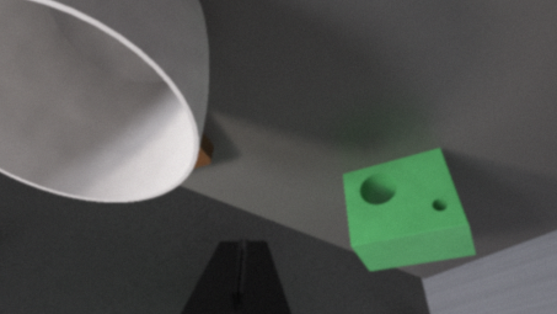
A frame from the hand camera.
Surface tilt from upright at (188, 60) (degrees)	3
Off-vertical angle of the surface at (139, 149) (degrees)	5
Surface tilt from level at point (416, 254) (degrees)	0
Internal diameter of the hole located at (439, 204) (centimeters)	1.1
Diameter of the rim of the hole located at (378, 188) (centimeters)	3.4
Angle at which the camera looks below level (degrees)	41
